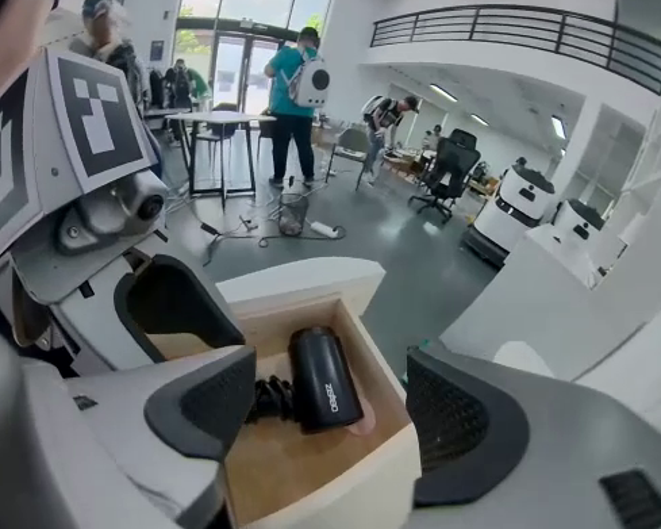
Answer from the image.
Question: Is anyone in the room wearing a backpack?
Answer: Yes, a person standing near the glass doors has a backpack on.

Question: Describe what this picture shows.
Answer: A robot's gripper is at an open wooden drawer holding a black cylindrical object, with people, tables, chairs and white robots in a bright room behind it.

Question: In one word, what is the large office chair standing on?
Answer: Floor

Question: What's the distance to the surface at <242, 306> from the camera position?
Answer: The surface at <242, 306> has a depth from the camera of 0.7 ft.

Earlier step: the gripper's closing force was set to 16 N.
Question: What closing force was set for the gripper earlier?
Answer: 16 N

